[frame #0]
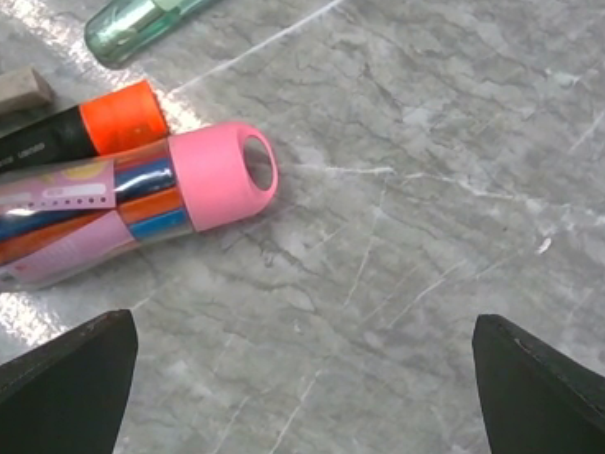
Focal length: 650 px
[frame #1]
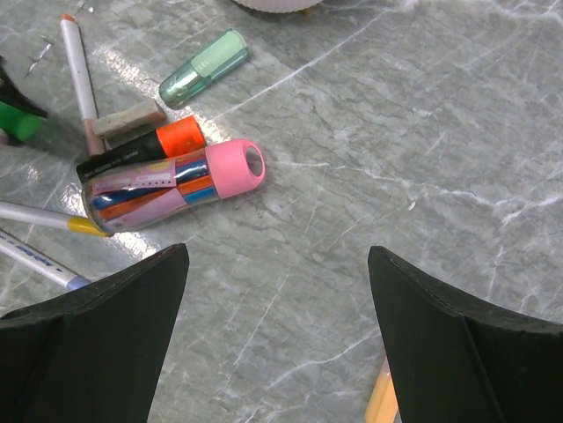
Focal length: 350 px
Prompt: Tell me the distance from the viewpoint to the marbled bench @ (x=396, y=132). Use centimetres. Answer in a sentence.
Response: The distance from the camera to the marbled bench @ (x=396, y=132) is 30.8 centimeters.

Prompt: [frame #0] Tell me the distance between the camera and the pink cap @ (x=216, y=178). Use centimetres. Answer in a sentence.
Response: The range from the camera to the pink cap @ (x=216, y=178) is 26.6 centimeters.

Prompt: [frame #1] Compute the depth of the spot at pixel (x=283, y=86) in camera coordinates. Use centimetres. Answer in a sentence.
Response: The distance from the camera to the spot at pixel (x=283, y=86) comes out to 30.5 centimeters.

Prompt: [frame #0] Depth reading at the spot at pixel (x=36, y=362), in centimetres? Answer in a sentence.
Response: The spot at pixel (x=36, y=362) sits 10.9 centimeters from the camera.

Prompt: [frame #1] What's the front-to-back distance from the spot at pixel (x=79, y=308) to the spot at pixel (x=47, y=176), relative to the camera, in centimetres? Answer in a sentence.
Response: The camera's distance to the spot at pixel (x=47, y=176) is greater than its distance to the spot at pixel (x=79, y=308) by 21.2 centimeters.

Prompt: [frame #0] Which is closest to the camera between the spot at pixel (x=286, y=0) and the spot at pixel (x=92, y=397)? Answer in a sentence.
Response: Out of the spot at pixel (x=286, y=0) and the spot at pixel (x=92, y=397), closest to the camera is the spot at pixel (x=92, y=397).

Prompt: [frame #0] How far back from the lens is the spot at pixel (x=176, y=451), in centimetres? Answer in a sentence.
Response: The depth of the spot at pixel (x=176, y=451) is 29.4 centimeters.

